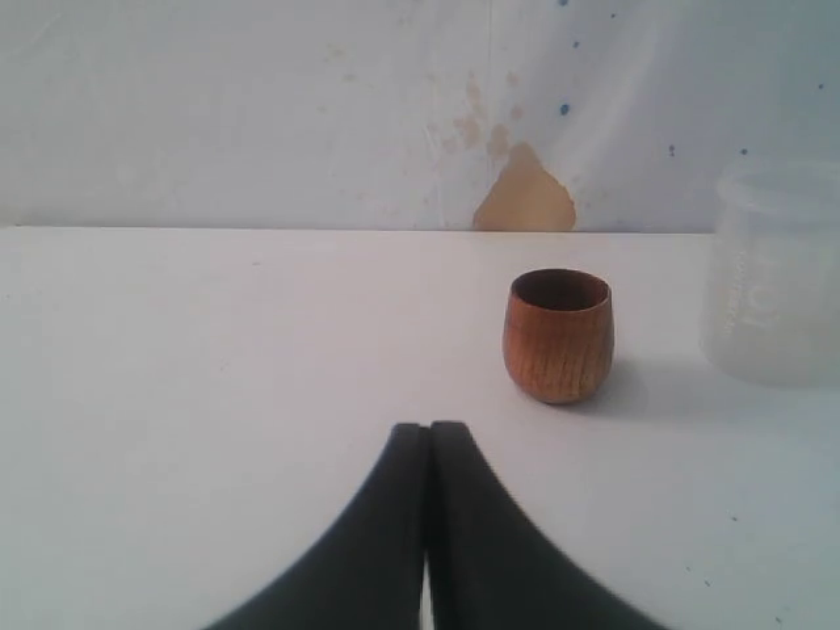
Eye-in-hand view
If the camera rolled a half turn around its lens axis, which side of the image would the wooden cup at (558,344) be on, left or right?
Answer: left
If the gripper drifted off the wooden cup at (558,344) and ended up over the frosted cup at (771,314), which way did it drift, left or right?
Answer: right
